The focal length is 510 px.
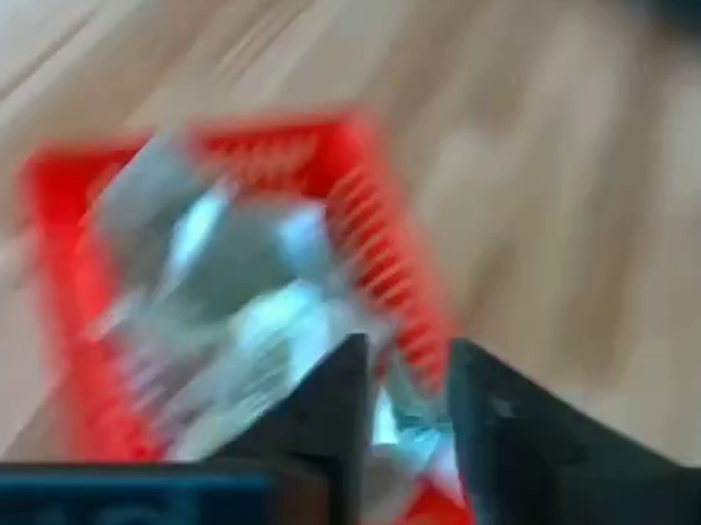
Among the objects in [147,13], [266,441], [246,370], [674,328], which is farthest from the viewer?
[674,328]

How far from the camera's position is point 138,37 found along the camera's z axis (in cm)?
26.3

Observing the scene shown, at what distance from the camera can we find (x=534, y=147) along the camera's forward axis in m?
0.32

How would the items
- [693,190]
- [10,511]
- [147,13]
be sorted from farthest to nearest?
[693,190], [147,13], [10,511]

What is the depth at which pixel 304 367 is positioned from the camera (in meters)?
0.18

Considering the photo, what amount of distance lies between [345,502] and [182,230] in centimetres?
14.0

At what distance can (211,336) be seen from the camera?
0.589ft

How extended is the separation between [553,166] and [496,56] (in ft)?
0.28

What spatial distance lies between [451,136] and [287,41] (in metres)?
0.11

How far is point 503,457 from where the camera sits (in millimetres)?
75

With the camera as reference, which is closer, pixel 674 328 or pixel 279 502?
pixel 279 502

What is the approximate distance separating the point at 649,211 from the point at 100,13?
0.34 meters

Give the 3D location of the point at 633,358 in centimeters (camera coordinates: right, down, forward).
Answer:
(15.7, 5.3, 27.5)

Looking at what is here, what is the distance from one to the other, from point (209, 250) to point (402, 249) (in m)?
0.07

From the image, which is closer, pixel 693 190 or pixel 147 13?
pixel 147 13

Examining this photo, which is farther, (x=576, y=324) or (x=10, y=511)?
(x=576, y=324)

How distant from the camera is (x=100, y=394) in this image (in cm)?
15.4

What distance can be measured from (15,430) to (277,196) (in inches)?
5.04

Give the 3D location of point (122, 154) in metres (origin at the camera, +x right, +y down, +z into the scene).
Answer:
(-0.076, -0.036, 0.173)

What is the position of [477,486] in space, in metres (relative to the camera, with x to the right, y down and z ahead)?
(0.022, 0.039, 0.088)

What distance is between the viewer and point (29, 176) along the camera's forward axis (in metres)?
0.16

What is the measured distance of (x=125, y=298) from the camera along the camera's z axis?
17.7 cm

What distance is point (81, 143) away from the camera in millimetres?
232
